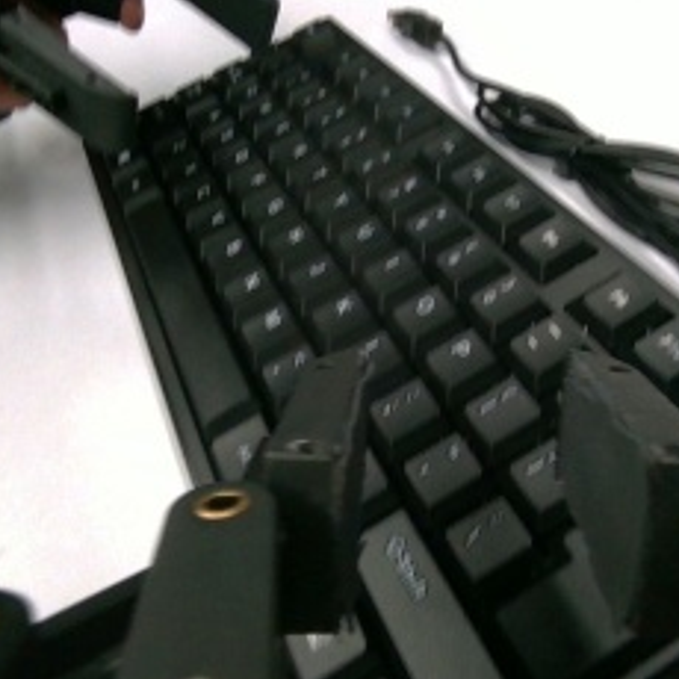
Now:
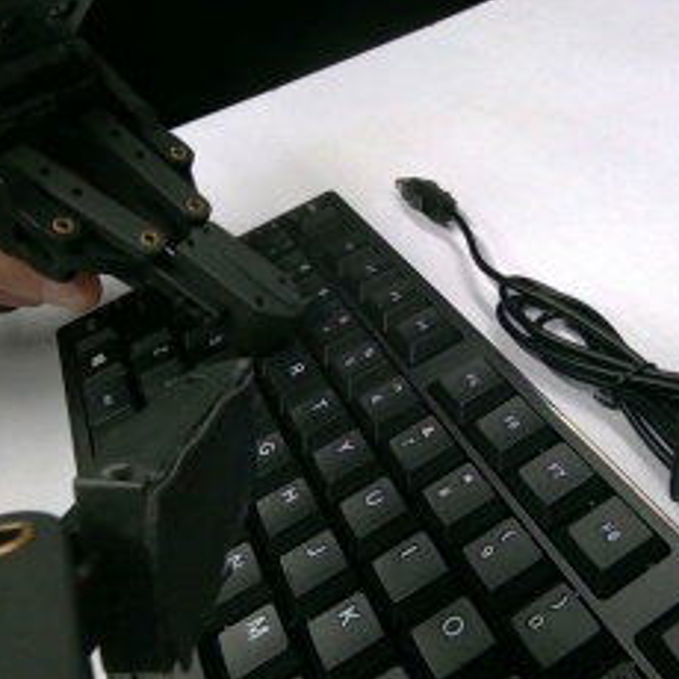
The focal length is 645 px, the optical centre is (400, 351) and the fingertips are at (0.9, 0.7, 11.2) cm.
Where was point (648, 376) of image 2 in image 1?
[595, 148]
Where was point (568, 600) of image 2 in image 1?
[512, 284]
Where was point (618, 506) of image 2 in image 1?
[559, 220]
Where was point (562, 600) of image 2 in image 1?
[506, 285]
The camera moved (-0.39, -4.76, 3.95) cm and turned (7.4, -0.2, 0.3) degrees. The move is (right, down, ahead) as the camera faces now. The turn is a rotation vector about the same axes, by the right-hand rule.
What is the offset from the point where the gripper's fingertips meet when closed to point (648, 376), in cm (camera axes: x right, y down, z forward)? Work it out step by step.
In image 1: (595, 148)
Lens distortion: small
Without the rotation = (595, 148) rotated by (-7.4, 0.2, -0.3) degrees = (590, 235)
Disparity in y = 235 − 376 = -141 px
Pixels from centre = 235 − 351 = -116 px
Depth = (focal length × move down − pixels from centre × move ahead) / disparity = (645 × (-4.76) − (-116) × 3.95) / (-141) = (-3070.2 − (-458.2)) / (-141) = -2612 / (-141) = 18.5 cm
Right of the camera = (x − centre x) × depth / focal length = (648 − 400) × 18.5 / 645 = 7.1 cm
Down from the camera = (y − centre y) × depth / focal length = (376 − 351) × 18.5 / 645 = 0.7 cm
From the fingertips = (right, down, depth) − fingertips = (7.1, 0.7, 18.5) − (0.9, 0.7, 11.2) = (6.2, 0.0, 7.3) cm
Would the fingertips close on that exact spot? no
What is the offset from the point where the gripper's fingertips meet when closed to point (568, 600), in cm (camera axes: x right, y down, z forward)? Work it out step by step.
In image 1: (512, 284)
Lens distortion: small
Without the rotation = (512, 284) rotated by (-7.4, 0.2, -0.3) degrees = (514, 367)
Disparity in y = 367 − 600 = -233 px
Pixels from centre = 367 − 351 = 16 px
Depth = (focal length × move down − pixels from centre × move ahead) / disparity = (645 × (-4.76) − 16 × 3.95) / (-233) = (-3070.2 − 63.2) / (-233) = -3133.4 / (-233) = 13.4 cm
Right of the camera = (x − centre x) × depth / focal length = (568 − 400) × 13.4 / 645 = 3.5 cm
Down from the camera = (y − centre y) × depth / focal length = (600 − 351) × 13.4 / 645 = 5.2 cm
From the fingertips = (right, down, depth) − fingertips = (3.5, 5.2, 13.4) − (0.9, 0.7, 11.2) = (2.6, 4.5, 2.2) cm
Would the fingertips close on that exact spot? no
